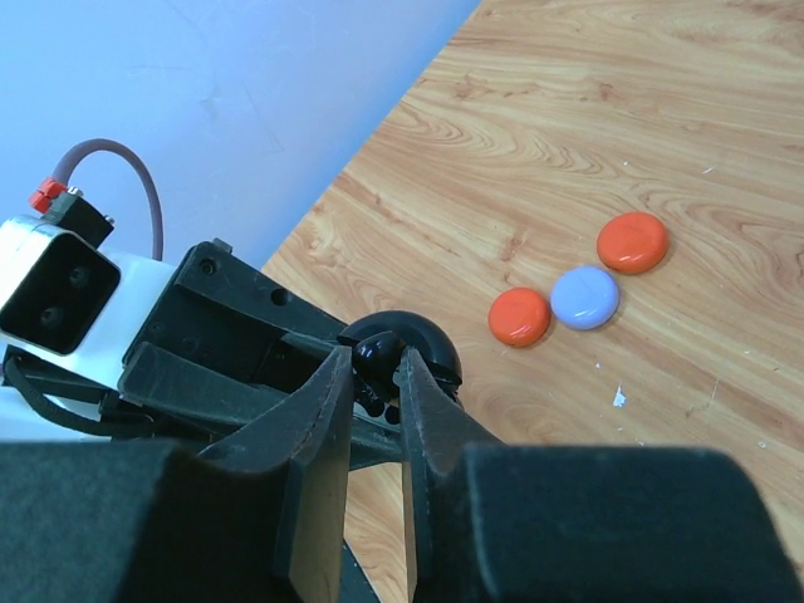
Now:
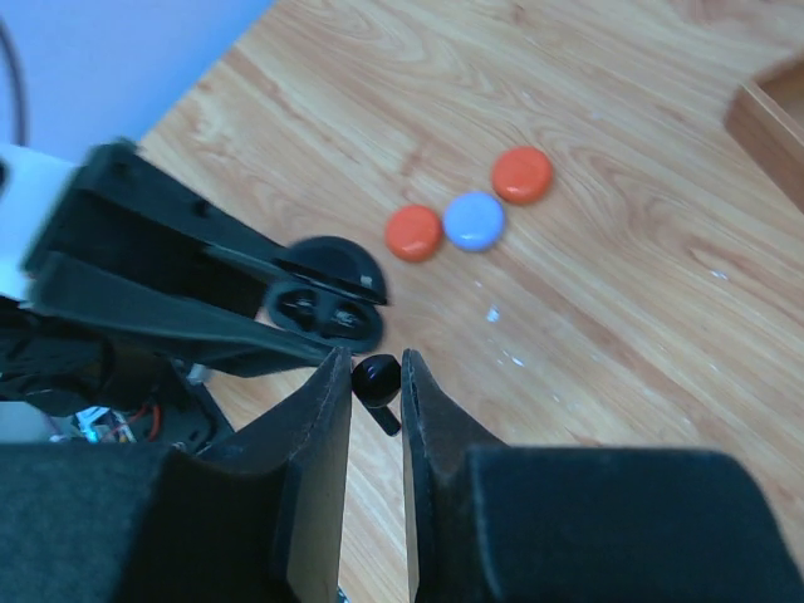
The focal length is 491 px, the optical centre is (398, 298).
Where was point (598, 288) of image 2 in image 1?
[749, 357]
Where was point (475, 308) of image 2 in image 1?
[597, 392]
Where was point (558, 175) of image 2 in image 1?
[675, 237]
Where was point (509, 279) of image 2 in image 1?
[633, 356]
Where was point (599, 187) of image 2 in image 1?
[729, 243]
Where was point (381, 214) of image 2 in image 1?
[483, 301]
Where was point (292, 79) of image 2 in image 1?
[392, 190]
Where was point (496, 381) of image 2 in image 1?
hidden
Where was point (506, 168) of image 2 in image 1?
[613, 238]
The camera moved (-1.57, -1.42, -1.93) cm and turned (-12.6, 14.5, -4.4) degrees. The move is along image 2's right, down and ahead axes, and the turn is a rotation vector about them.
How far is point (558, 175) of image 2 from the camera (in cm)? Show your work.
Same point in image 1: (675, 237)
Lens distortion: small
Without the rotation = (675, 237) rotated by (12.6, -14.5, 4.4) degrees = (545, 151)
Parallax in y = 151 - 175 = -24 px
Pixels from centre = 151 - 298 = -147 px
Depth = (focal length × move down - pixels from centre × move ahead) / parallax = (491 × (-1.42) - (-147) × (-1.93)) / (-24) = (-697.22 - 283.71) / (-24) = -980.93 / (-24) = 40.9 cm
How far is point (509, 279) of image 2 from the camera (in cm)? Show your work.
Same point in image 1: (633, 356)
Lens distortion: small
Without the rotation = (633, 356) rotated by (12.6, -14.5, 4.4) degrees = (493, 259)
Parallax in y = 259 - 279 = -20 px
Pixels from centre = 259 - 298 = -39 px
Depth = (focal length × move down - pixels from centre × move ahead) / parallax = (491 × (-1.42) - (-39) × (-1.93)) / (-20) = (-697.22 - 75.27) / (-20) = -772.49 / (-20) = 38.6 cm
